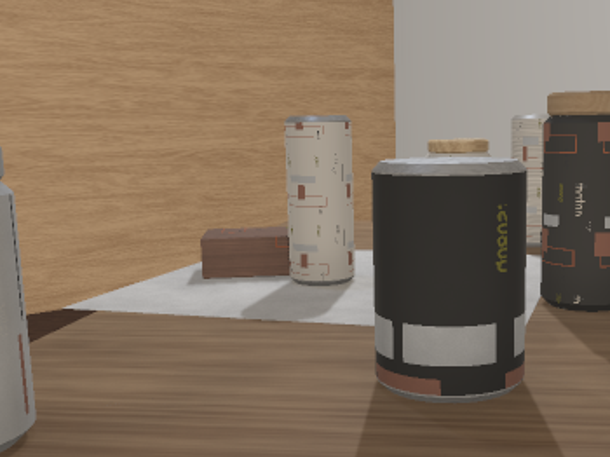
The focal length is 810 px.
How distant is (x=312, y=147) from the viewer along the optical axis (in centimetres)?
63.1

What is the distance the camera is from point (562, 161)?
52.1 centimetres

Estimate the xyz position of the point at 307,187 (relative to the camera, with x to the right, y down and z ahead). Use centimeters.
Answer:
(0.3, -3.2, 63.7)

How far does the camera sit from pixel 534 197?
80.3 cm

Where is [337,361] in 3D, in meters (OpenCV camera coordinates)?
(0.018, 0.073, 0.440)

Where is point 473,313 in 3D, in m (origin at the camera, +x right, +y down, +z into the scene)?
(0.075, 0.038, 0.355)

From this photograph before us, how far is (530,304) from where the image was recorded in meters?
0.556

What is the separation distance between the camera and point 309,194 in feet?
2.089

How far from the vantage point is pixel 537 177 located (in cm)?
80.0

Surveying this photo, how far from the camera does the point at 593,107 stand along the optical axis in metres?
0.507

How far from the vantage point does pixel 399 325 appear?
36.8 cm

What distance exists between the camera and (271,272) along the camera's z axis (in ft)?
2.292
